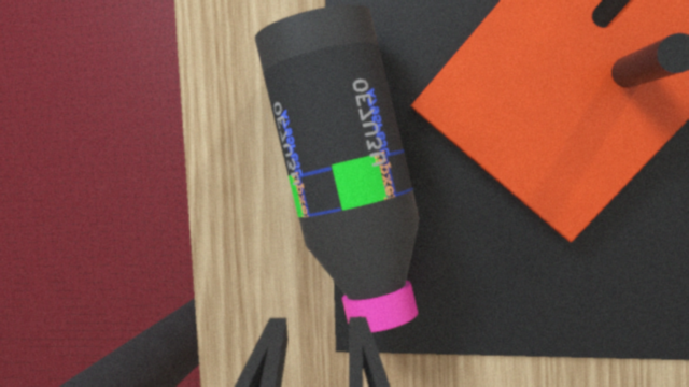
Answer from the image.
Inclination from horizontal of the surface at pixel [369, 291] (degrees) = 24
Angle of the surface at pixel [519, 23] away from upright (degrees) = 90
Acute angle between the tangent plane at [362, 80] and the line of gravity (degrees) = 48
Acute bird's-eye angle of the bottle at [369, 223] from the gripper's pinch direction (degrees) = 78
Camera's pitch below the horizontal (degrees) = 81
